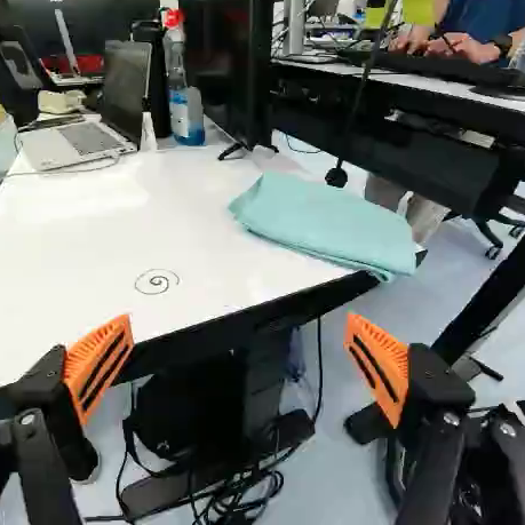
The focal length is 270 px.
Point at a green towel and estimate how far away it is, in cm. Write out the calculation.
Pixel: (320, 221)
Edges: (241, 193), (415, 254)
Size in pixels = sqrt((415 - 241)**2 + (254 - 193)**2) = 184 px
True size ~ 28.1 cm
Distance from the camera = focal length * true size / size in pixels = 270 * 28.1 / 184 = 41.2 cm
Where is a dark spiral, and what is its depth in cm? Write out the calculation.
Pixel: (156, 281)
Edges: (135, 281), (179, 281)
Size in pixels = 179 - 135 = 44 px
True size ~ 5.3 cm
Distance from the camera = focal length * true size / size in pixels = 270 * 5.3 / 44 = 32.5 cm
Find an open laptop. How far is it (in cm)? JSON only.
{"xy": [81, 143], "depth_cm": 67.7}
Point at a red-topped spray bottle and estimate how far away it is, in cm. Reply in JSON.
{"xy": [188, 112], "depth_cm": 66.1}
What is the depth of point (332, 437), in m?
0.898
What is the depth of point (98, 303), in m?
0.304
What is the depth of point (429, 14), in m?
0.547
